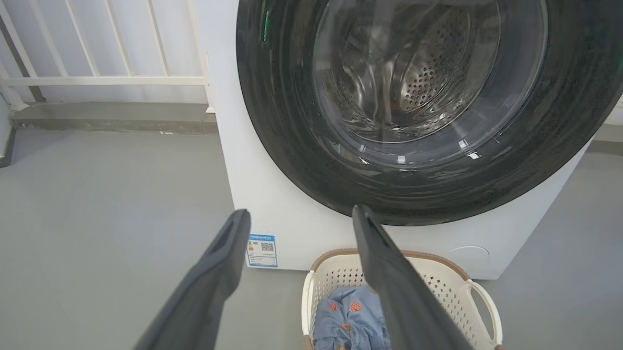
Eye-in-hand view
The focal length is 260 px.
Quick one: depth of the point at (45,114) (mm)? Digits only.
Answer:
1110
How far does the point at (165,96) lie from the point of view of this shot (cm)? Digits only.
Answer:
123.4
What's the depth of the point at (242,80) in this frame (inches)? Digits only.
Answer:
12.9
